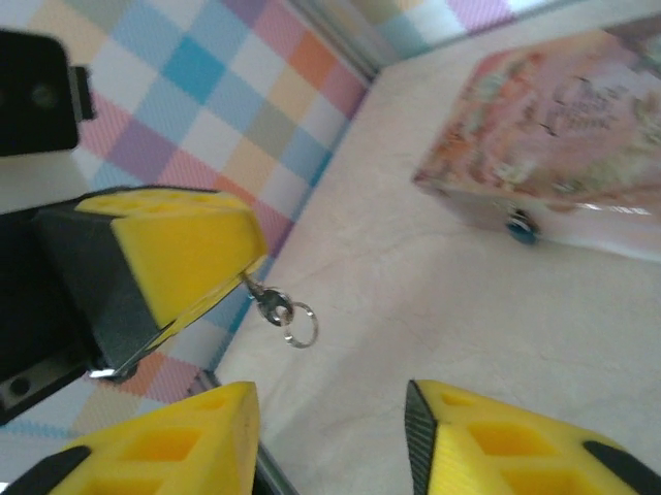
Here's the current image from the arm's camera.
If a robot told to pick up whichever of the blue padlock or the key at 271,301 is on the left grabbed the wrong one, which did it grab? The blue padlock
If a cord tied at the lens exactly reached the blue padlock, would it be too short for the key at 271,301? No
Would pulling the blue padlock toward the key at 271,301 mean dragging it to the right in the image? No
